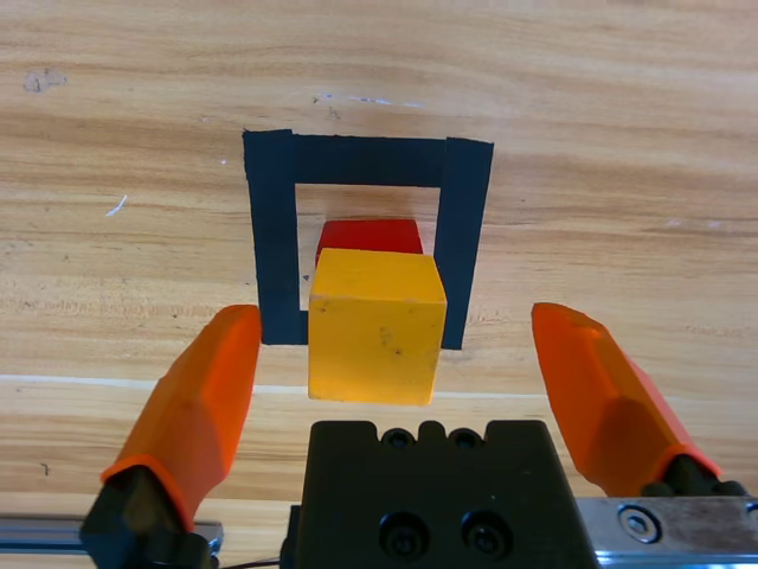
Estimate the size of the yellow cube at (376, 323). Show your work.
Actual size ≈ 5.0 cm
Endpoints: (371, 402), (381, 251)
Apparent size = √((381 − 371)² + (402 − 251)²) = 151 px
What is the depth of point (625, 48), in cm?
17.3
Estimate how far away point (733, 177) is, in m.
0.196
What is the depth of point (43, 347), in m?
0.237
